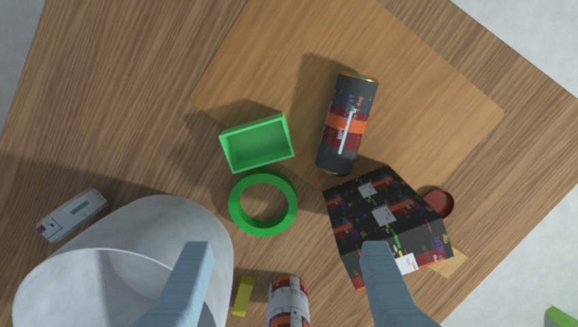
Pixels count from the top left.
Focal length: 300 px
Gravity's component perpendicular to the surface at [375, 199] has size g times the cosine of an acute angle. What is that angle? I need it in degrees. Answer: 90 degrees.
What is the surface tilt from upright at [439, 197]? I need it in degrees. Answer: 90 degrees.
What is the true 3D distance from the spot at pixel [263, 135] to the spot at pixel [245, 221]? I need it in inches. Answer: 5.3 inches.
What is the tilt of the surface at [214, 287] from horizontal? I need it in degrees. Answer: 89 degrees.
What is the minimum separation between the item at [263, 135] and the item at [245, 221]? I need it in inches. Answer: 0.6 inches.
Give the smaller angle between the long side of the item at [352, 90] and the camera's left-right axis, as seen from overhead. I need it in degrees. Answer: 77 degrees.
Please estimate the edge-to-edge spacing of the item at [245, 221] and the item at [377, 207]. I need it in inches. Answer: 1.6 inches.
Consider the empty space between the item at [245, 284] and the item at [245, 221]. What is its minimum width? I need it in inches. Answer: 3.7 inches.
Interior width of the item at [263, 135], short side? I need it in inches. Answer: 1.9 inches.
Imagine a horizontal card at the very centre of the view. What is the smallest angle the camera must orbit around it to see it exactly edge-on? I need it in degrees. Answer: 72 degrees.
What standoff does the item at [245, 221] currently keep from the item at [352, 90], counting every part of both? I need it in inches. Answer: 1.9 inches.
